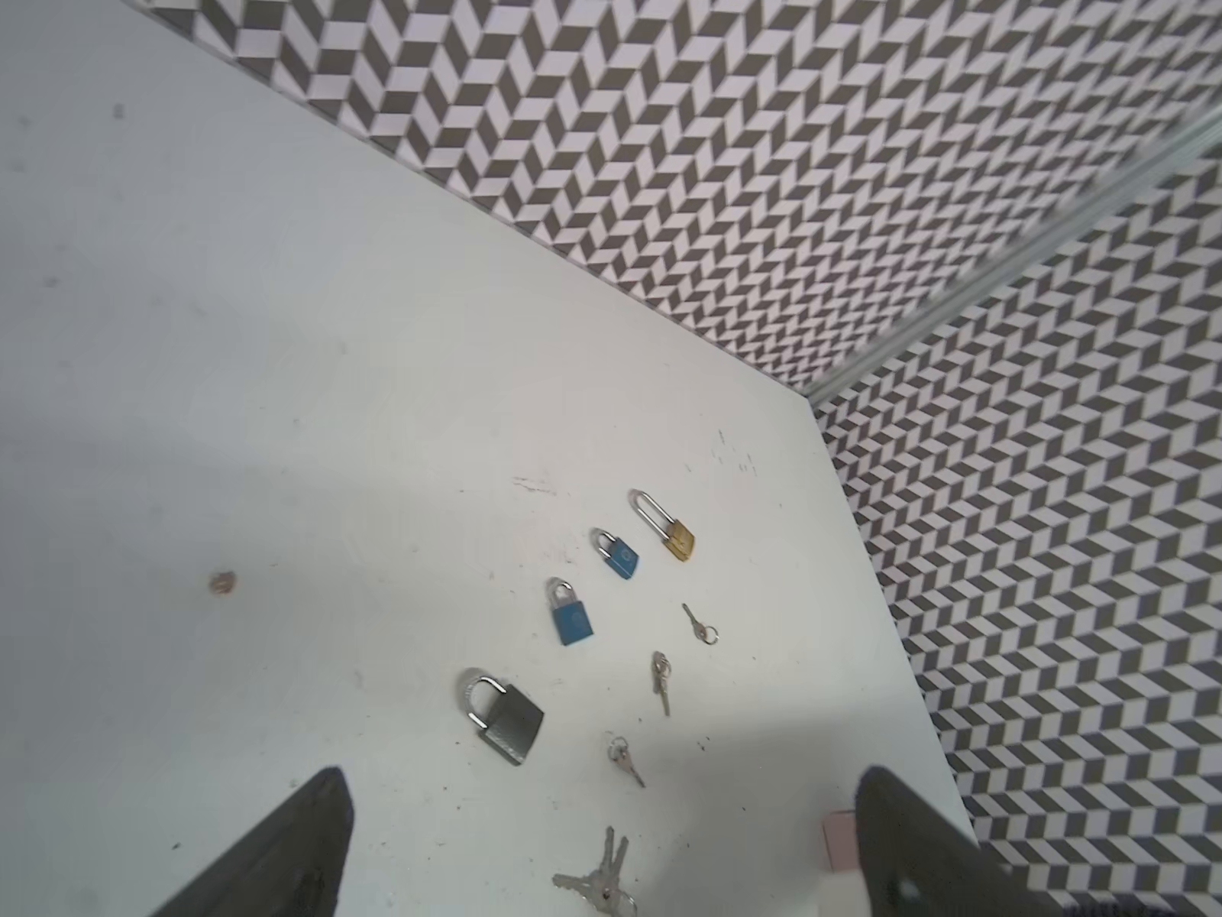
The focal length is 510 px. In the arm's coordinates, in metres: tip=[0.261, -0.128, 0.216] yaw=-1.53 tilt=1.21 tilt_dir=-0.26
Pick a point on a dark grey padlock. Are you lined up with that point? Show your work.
Dark grey padlock: at (515, 717)
Going straight down, the gripper lands at: (308, 867)
Offset right in the image: about 0.088 m
Offset up in the image: about 0.068 m
Image right, in the arm's axes = (cos(yaw), sin(yaw)) = (cos(-1.53), sin(-1.53)) = (0.041, -0.999)
Image up, in the arm's axes = (-sin(yaw), cos(yaw)) = (0.999, 0.041)
Move = offset right * image right + offset up * image up = 0.088 * (0.041, -0.999) + 0.068 * (0.999, 0.041) = (0.072, -0.085) m
Goal = tip + move = (0.261, -0.128) + (0.072, -0.085) = (0.333, -0.213) m
Length of the move = sqrt(0.072^2 + (-0.085)^2) = 0.111 m
Lined up (within 0.02 m)? 0.111 >= 0.02, so no
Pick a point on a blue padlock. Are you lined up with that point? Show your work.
Blue padlock: at (570, 619)
Going straight down, the gripper lands at: (308, 867)
Offset right in the image: about 0.126 m
Offset up in the image: about 0.135 m
Image right, in the arm's axes = (cos(yaw), sin(yaw)) = (cos(-1.53), sin(-1.53)) = (0.041, -0.999)
Image up, in the arm's axes = (-sin(yaw), cos(yaw)) = (0.999, 0.041)
Move = offset right * image right + offset up * image up = 0.126 * (0.041, -0.999) + 0.135 * (0.999, 0.041) = (0.140, -0.120) m
Goal = tip + move = (0.261, -0.128) + (0.140, -0.120) = (0.401, -0.248) m
Length of the move = sqrt(0.140^2 + (-0.120)^2) = 0.184 m
Lined up (within 0.02 m)? 0.184 >= 0.02, so no
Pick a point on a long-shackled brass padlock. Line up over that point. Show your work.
Long-shackled brass padlock: at (677, 536)
Going straight down, the gripper lands at: (308, 867)
Offset right in the image: about 0.237 m
Offset up in the image: about 0.239 m
Image right, in the arm's axes = (cos(yaw), sin(yaw)) = (cos(-1.53), sin(-1.53)) = (0.041, -0.999)
Image up, in the arm's axes = (-sin(yaw), cos(yaw)) = (0.999, 0.041)
Move = offset right * image right + offset up * image up = 0.237 * (0.041, -0.999) + 0.239 * (0.999, 0.041) = (0.248, -0.227) m
Goal = tip + move = (0.261, -0.128) + (0.248, -0.227) = (0.509, -0.355) m
Length of the move = sqrt(0.248^2 + (-0.227)^2) = 0.336 m
Already lined up (within 0.02 m)? 0.336 >= 0.02, so no
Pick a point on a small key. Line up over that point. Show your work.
Small key: at (662, 663)
Going straight down, the gripper lands at: (308, 867)
Offset right in the image: about 0.218 m
Offset up in the image: about 0.129 m
Image right, in the arm's axes = (cos(yaw), sin(yaw)) = (cos(-1.53), sin(-1.53)) = (0.041, -0.999)
Image up, in the arm's axes = (-sin(yaw), cos(yaw)) = (0.999, 0.041)
Move = offset right * image right + offset up * image up = 0.218 * (0.041, -0.999) + 0.129 * (0.999, 0.041) = (0.138, -0.212) m
Goal = tip + move = (0.261, -0.128) + (0.138, -0.212) = (0.399, -0.340) m
Length of the move = sqrt(0.138^2 + (-0.212)^2) = 0.253 m
Already lined up (within 0.02 m)? 0.253 >= 0.02, so no
